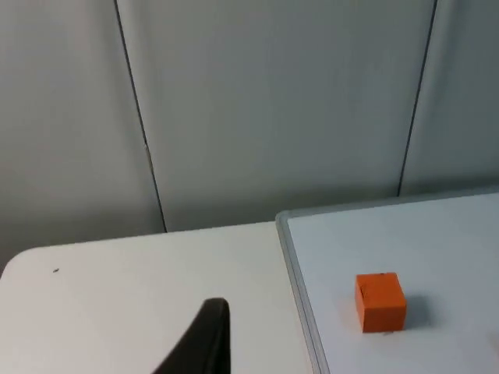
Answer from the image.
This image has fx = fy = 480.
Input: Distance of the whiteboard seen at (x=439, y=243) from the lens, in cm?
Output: 70.8 cm
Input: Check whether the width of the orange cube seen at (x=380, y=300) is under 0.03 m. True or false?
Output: false
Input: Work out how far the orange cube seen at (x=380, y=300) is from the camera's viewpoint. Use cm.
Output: 56.7 cm
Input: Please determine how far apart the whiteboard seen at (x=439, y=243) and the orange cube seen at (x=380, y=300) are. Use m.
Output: 0.195 m
